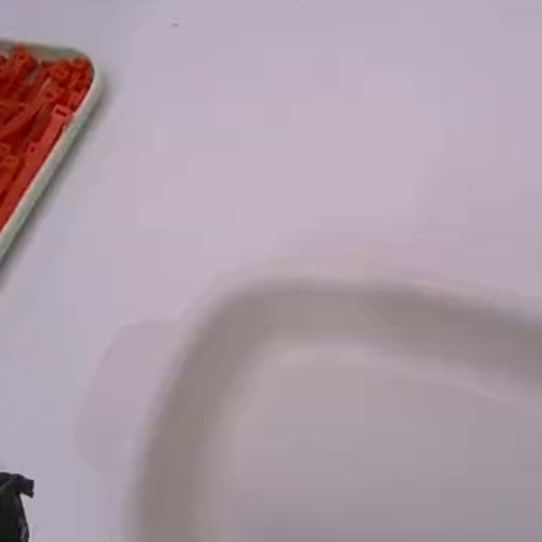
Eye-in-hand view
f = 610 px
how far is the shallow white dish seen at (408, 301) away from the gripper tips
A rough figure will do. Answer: 0.16 meters from the fingertips.
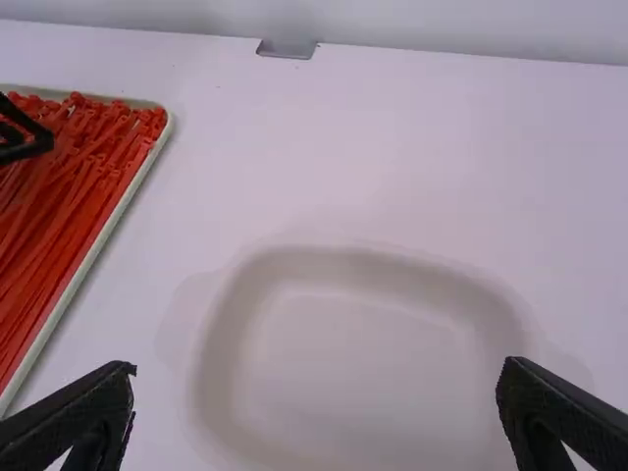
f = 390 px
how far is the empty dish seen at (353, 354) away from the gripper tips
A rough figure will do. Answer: 0.16 meters from the fingertips.
